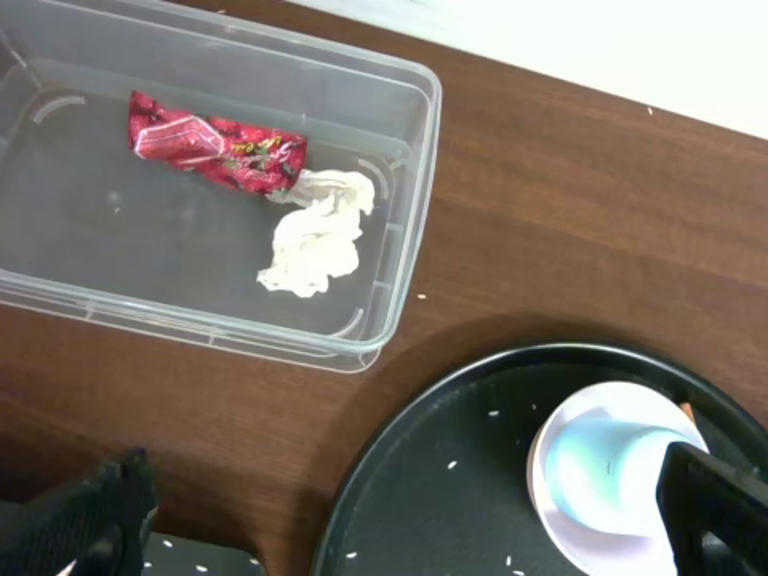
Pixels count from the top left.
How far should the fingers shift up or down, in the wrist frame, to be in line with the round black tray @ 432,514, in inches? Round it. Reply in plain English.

In the tool frame, the up-or-down offset from the tool line to the round black tray @ 432,514 is 8 inches down.

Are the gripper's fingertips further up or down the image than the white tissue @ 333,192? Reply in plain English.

In the image, the gripper's fingertips appear further down.

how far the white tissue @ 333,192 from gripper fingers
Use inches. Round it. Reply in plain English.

Straight-line range from the fingertips to the white tissue @ 333,192: 12 inches.

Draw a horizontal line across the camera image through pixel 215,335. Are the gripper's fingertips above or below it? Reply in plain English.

The gripper's fingertips appear below pixel 215,335 in the camera image.

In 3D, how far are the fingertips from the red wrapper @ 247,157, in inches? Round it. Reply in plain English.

Distance from the fingertips to the red wrapper @ 247,157: 13 inches.

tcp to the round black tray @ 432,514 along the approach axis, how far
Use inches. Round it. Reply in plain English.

Moving straight along its axis, the tool tip reaches the level of the round black tray @ 432,514 after 7 inches.

